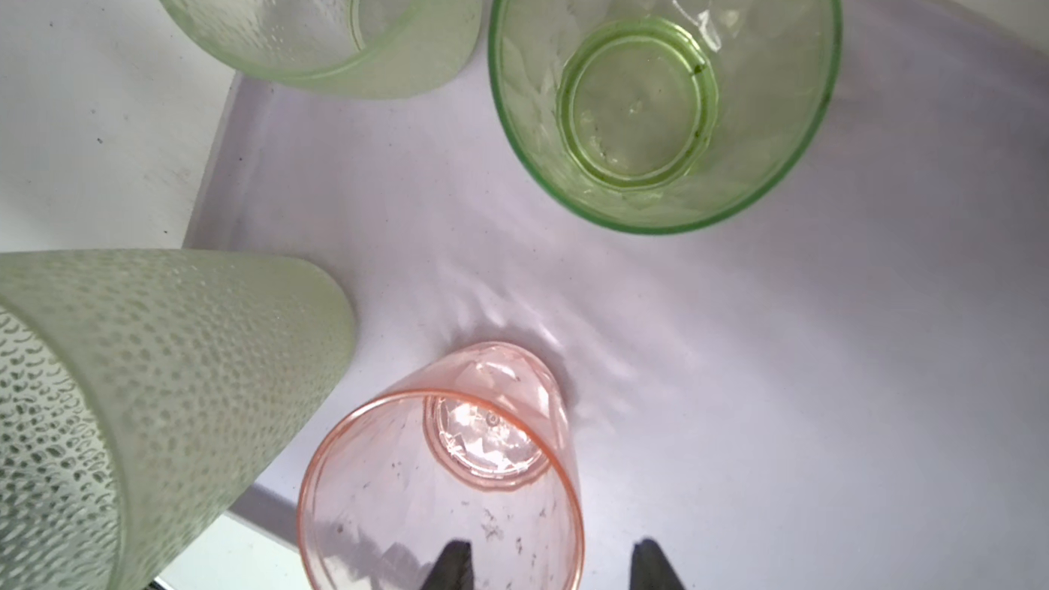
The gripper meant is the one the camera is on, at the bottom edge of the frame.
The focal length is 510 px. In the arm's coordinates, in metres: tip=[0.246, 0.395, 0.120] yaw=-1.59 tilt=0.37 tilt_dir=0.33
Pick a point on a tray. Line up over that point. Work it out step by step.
Tray: at (848, 380)
Spot straight below the gripper: (582, 381)
Offset right in the picture ≈ 0.098 m
Offset up in the picture ≈ 0.003 m
Picture right, in the arm's axes = (cos(yaw), sin(yaw)) = (cos(-1.59), sin(-1.59)) = (-0.019, -1.000)
Picture up, in the arm's axes = (-sin(yaw), cos(yaw)) = (1.000, -0.019)
Move = offset right · picture right + offset up · picture up = 0.098 · (-0.019, -1.000) + 0.003 · (1.000, -0.019) = (0.001, -0.098) m
Goal = tip + move = (0.246, 0.395) + (0.001, -0.098) = (0.247, 0.297) m
Distance to move = √(0.001² + (-0.098)²) = 0.098 m
Already lined up (within 0.02 m)? 0.098 ≥ 0.02, so no
